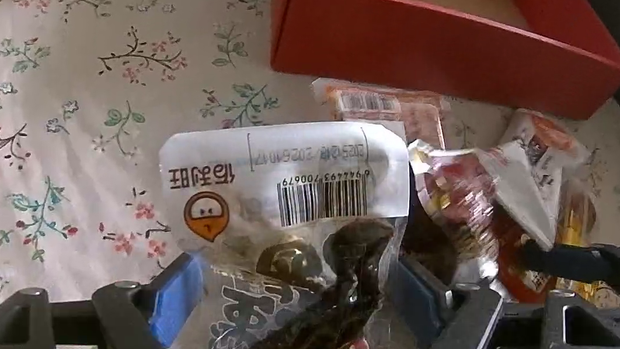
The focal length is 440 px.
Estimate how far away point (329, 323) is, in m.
0.13
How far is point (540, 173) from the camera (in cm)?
24.6
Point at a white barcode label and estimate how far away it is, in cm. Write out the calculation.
Pixel: (336, 194)
Endpoints: (278, 204), (366, 193)
Size in the image = √((366 - 278)² + (204 - 193)²) = 89 px
True size ≈ 2.7 cm
Depth = focal length × true size / size in the image = 440 × 2.7 / 89 = 13.3 cm
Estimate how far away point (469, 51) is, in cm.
25.7
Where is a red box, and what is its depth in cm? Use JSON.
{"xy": [372, 34], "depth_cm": 24.5}
